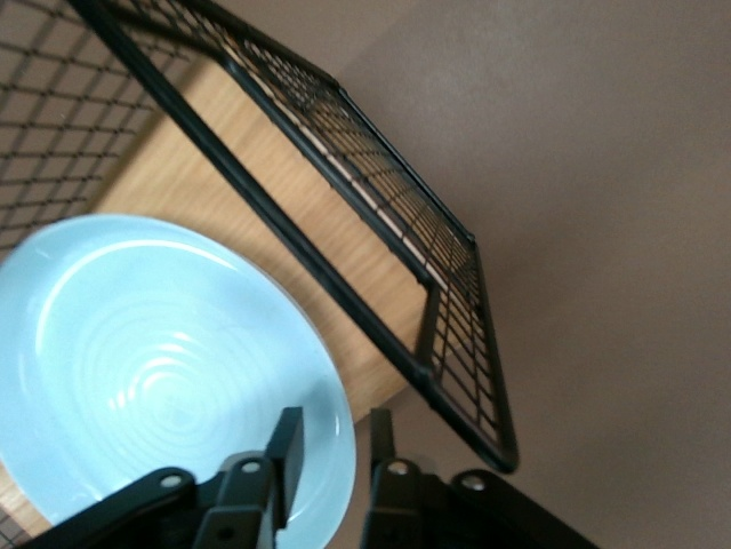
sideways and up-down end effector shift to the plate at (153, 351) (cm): left: 8.4, up: 2.3
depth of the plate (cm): 19.5
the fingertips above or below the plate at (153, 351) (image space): below
